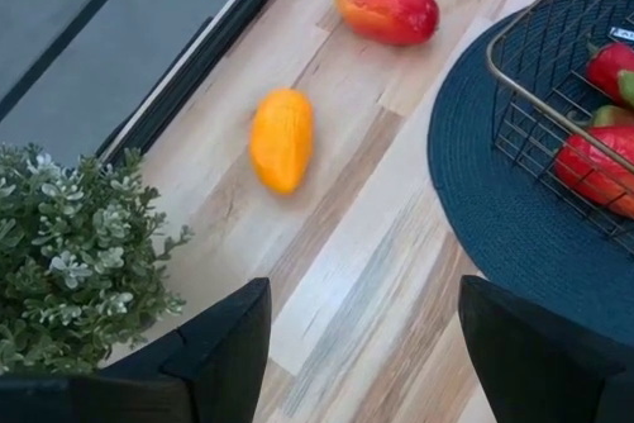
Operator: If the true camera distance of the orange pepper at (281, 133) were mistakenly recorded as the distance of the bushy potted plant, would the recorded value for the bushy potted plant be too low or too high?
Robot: too high
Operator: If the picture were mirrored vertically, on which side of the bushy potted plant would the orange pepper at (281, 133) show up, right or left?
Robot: right
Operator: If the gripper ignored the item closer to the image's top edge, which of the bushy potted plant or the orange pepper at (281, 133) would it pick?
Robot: the bushy potted plant
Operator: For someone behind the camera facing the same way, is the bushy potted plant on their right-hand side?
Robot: no
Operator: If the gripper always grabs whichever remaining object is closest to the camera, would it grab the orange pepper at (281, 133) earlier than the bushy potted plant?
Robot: no
